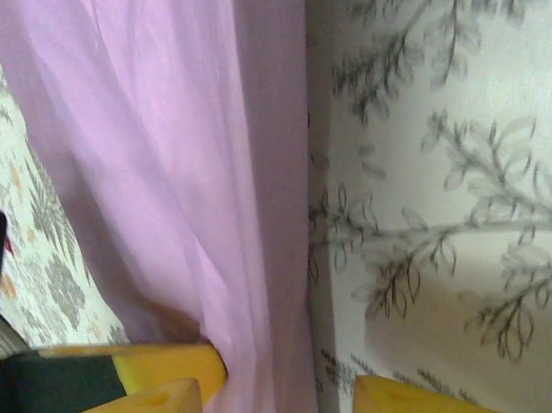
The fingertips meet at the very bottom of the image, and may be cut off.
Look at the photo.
[request] tcp to the pink paper near (x=160, y=98) along the approach axis, how far
(in centimetres)
[reply] 5.7 centimeters
[request] How far must the end effector travel sideways and vertically to aim directly at the pink paper near (x=160, y=98) in centimetres?
[reply] 3.4 centimeters left and 5.9 centimeters up
